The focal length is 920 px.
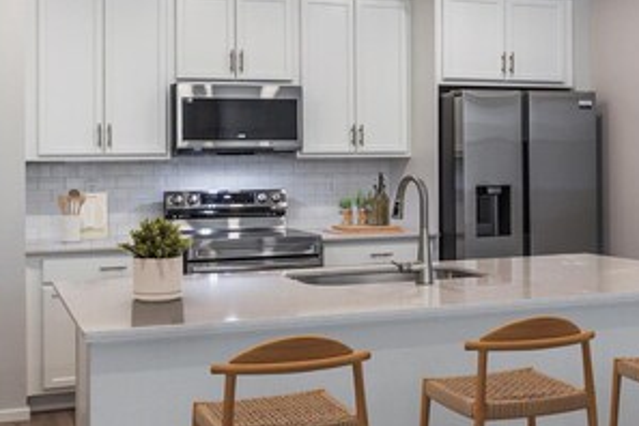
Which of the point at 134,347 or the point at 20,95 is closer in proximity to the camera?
the point at 134,347

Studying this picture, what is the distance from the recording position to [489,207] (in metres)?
5.42

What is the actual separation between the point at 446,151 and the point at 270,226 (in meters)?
1.15

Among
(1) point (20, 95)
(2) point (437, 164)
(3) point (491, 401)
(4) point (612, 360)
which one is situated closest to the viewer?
(3) point (491, 401)

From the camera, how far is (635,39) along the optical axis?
5574 mm

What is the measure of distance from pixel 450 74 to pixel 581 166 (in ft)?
3.15

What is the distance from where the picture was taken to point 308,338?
2.26 meters

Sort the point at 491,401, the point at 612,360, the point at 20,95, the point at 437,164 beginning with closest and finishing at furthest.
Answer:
the point at 491,401 < the point at 612,360 < the point at 20,95 < the point at 437,164

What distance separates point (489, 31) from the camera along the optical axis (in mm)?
5709

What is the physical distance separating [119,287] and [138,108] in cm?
228

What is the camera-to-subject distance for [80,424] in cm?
287

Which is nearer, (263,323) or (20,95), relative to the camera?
(263,323)

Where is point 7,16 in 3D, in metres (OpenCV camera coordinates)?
(-1.59, -1.00, 4.66)

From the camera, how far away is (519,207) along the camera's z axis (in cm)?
545

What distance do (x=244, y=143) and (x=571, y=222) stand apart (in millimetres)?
2003

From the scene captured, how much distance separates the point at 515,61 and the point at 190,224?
2.23 meters

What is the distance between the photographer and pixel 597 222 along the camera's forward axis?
18.6 ft

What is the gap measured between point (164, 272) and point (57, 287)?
61cm

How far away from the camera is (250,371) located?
2.17 m

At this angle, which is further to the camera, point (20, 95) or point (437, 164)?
point (437, 164)

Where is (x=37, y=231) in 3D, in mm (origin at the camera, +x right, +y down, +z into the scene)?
(-1639, 107, 5267)

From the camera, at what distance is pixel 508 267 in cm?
368

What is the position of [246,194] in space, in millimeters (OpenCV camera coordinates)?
(-453, -109, 5647)
